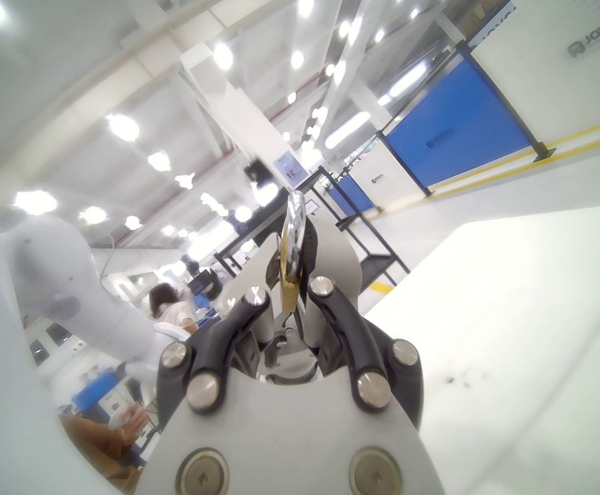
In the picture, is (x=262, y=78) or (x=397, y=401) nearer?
(x=397, y=401)

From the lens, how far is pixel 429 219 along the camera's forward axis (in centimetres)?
234.7

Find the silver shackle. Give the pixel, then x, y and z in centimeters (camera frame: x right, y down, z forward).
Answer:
(297,221), at (-0.1, -0.7, 10.7)

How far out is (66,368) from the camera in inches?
144.41

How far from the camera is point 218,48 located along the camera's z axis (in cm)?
343.4

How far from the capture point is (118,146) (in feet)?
12.312

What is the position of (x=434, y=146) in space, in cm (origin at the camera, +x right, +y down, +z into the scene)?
(143.3, -93.5, 234.3)

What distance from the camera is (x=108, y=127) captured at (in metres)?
3.419

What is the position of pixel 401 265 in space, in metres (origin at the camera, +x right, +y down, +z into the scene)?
(0.594, 0.171, 1.297)

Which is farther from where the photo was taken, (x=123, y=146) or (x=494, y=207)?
(x=123, y=146)

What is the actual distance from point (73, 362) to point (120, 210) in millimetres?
3068

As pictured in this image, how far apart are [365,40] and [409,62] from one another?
1.630 m

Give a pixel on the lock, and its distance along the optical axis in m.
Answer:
(290,287), 0.107 m

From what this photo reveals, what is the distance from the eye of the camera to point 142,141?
157.43 inches

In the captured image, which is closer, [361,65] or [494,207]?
[494,207]

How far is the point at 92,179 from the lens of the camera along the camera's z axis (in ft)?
12.744

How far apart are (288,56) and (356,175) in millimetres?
2937

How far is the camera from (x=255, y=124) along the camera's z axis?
3844 mm

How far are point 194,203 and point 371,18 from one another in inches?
216.94
